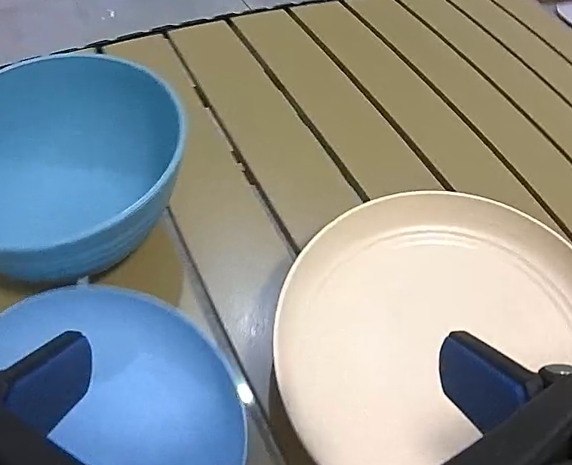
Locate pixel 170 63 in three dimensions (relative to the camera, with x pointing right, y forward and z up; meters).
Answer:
(-0.091, 0.427, 0.133)

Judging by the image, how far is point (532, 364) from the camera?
0.279 m

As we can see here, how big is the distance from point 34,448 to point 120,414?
0.640ft

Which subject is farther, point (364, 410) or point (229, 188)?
point (229, 188)

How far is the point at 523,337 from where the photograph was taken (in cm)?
29.0

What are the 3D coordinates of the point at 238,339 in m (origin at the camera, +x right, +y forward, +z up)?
(-0.024, 0.286, -0.055)

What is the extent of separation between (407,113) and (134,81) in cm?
20.4

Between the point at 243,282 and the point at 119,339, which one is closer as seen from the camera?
the point at 119,339

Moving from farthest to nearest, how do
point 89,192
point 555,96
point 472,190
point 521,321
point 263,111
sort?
point 555,96 → point 263,111 → point 472,190 → point 89,192 → point 521,321

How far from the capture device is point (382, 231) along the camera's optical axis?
0.315 meters

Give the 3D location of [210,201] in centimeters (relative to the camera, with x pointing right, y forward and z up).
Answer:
(-4.6, 34.3, 1.9)

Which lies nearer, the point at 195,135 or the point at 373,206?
the point at 373,206

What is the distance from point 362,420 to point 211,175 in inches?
7.06

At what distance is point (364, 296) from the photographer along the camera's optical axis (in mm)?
302

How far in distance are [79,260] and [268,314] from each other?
4.04 inches

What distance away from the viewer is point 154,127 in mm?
313

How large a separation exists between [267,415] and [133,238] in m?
0.108

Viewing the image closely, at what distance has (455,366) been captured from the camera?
0.133 m

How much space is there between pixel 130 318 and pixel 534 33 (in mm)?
478

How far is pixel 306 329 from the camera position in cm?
27.7

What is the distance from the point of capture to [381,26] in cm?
48.4

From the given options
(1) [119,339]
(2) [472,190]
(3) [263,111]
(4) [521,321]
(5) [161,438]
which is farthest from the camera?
(3) [263,111]

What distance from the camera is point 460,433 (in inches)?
10.20
